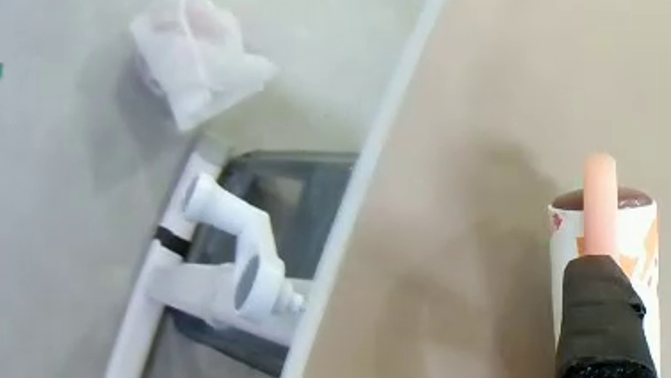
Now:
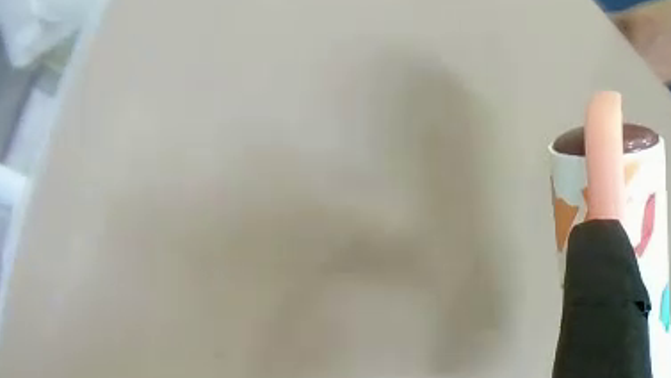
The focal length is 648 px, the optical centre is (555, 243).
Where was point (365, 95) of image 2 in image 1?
[593, 150]
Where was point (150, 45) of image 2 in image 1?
[449, 94]
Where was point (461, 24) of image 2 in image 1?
[655, 100]
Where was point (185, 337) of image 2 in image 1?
[462, 321]
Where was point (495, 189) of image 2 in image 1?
out of view
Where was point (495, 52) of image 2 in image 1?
out of view
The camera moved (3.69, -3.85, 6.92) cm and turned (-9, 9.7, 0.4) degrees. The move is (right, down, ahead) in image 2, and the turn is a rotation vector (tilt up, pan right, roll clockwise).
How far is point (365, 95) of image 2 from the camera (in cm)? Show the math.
Same point in image 1: (593, 150)
Lens distortion: too large to triangulate
Depth ≈ 23.3 cm
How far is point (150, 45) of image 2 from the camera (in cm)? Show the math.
Same point in image 1: (449, 94)
Lens distortion: too large to triangulate
Depth ≈ 16.1 cm
